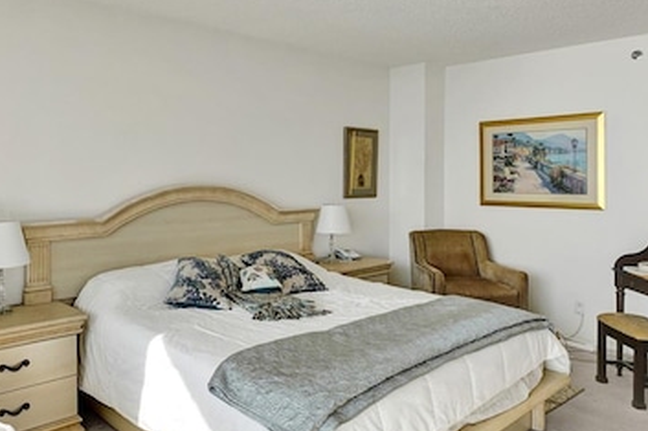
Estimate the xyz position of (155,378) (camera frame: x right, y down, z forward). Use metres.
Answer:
(-0.77, 0.73, 2.38)

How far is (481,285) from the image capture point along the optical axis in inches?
189

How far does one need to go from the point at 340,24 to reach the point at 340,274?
1.88m

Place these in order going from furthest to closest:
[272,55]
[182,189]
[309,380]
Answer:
[272,55] → [182,189] → [309,380]

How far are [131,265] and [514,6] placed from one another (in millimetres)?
2955

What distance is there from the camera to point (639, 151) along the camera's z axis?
183 inches

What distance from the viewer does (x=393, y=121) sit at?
5501 millimetres

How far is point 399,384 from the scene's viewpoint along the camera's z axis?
2.19 m

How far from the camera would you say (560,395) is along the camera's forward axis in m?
3.83

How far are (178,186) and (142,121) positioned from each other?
0.52 metres

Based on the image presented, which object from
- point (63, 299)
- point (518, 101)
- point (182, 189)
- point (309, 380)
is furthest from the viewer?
point (518, 101)

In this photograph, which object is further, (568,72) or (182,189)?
(568,72)

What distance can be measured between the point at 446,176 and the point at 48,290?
13.0ft

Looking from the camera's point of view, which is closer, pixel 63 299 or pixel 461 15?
pixel 63 299

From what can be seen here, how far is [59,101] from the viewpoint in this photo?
116 inches

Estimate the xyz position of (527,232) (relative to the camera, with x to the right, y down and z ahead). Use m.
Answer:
(1.74, 0.12, 5.20)

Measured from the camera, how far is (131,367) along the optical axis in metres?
2.51

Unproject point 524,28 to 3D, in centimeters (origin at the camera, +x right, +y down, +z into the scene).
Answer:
(141, -138, 415)

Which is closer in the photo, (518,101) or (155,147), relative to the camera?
(155,147)

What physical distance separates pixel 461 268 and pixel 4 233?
154 inches

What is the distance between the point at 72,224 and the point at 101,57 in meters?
1.07

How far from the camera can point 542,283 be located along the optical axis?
5.17 m

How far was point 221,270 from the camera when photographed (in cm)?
342
